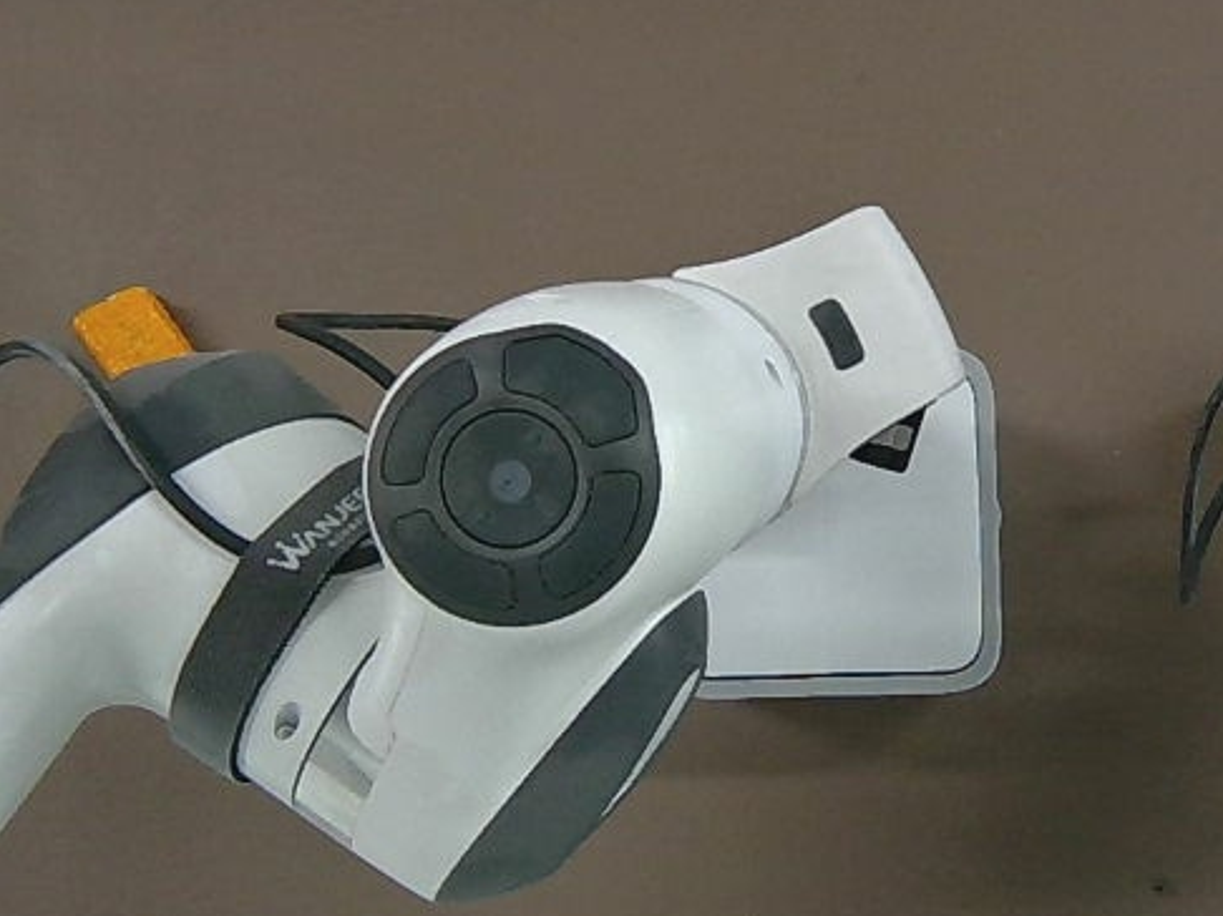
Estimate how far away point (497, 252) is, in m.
0.873
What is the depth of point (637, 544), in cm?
39.5
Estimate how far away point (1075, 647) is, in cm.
84.8
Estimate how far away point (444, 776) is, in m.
0.436
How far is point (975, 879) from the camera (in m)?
0.837
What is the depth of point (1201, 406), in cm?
85.4
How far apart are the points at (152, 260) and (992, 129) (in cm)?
43.0
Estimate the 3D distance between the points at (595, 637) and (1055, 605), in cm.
46.1
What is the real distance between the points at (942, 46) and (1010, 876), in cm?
41.7
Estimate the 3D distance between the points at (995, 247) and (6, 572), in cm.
54.0
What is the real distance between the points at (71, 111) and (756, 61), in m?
0.349
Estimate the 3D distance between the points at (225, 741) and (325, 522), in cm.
6.6
